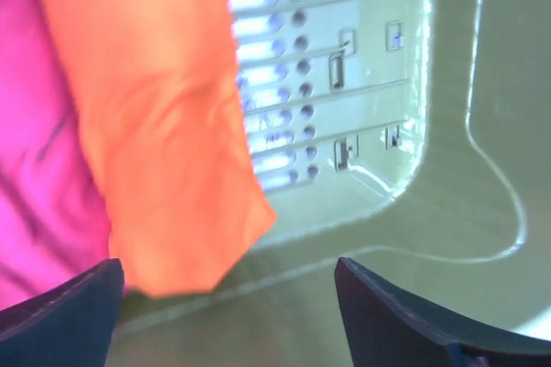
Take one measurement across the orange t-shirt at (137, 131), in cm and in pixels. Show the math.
Physical span: about 9.5 cm
Endpoints: (81, 142), (241, 112)
Span in pixels = sqrt((241 - 81)^2 + (142 - 112)^2) = 163 px
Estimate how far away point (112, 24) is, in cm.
17.5
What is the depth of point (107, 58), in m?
0.18
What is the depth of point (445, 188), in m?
0.35
